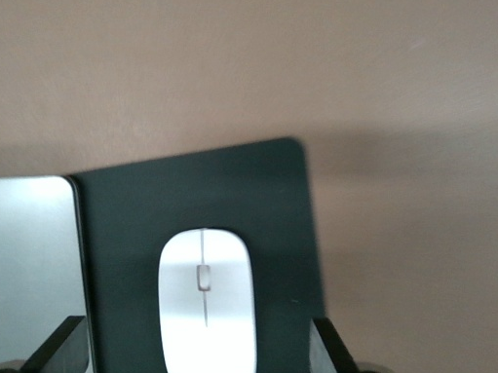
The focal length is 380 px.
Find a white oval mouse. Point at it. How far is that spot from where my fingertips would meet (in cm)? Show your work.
Where the fingertips would meet: at (198, 337), depth ≈ 16.4 cm
White oval mouse: at (205, 269), depth ≈ 23.1 cm
Forward = object depth - fingertip depth = 23.1 - 16.4 = 6.7 cm
Right of the fingertips ≈ 0.0 cm
Down from the fingertips ≈ -1.7 cm
Total distance = √(forward² + right² + down²) = √(6.7² + 0.0² + (-1.7)²) = 6.9 cm
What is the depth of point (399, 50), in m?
0.225
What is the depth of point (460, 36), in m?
0.223
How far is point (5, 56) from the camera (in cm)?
22.9
